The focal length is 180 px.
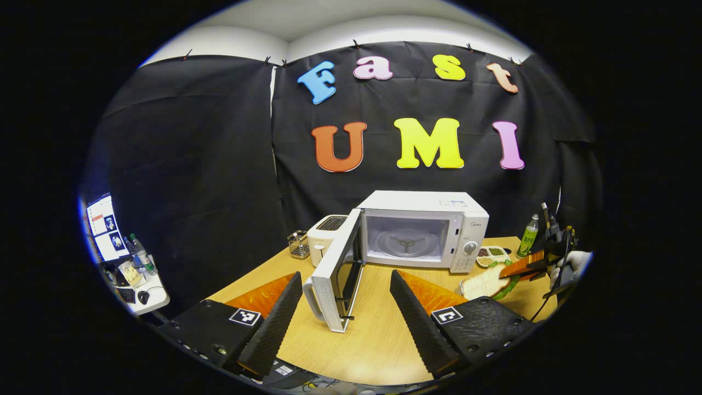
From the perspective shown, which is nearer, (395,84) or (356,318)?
(356,318)

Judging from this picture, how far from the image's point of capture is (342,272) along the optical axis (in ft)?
1.077

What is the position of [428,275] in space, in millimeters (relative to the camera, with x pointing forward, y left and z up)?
(497, -264, -284)

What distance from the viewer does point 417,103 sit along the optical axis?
2.426ft

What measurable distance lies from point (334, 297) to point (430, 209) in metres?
0.376

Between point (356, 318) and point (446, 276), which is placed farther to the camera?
point (446, 276)

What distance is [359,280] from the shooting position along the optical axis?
0.514 m

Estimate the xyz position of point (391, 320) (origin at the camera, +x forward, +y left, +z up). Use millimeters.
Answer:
(336, -106, -343)

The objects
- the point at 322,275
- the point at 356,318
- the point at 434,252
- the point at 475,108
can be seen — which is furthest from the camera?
the point at 475,108

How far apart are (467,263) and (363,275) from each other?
0.353 metres

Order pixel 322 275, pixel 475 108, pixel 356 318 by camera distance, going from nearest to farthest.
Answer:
pixel 322 275, pixel 356 318, pixel 475 108

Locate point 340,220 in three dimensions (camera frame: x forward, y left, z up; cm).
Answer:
(66.9, 3.5, -8.9)

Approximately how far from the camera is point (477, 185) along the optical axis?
72.8 centimetres

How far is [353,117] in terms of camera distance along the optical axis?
2.774 feet

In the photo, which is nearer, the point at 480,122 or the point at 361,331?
the point at 361,331

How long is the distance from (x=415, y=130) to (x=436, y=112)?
171 millimetres

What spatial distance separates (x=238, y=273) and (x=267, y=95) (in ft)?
4.174

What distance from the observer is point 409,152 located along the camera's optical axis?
0.821m

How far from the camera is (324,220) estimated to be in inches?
26.96

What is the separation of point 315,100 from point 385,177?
0.662 meters

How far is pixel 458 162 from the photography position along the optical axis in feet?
2.470

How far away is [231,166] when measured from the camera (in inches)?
30.42

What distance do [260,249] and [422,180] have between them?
102.4 cm
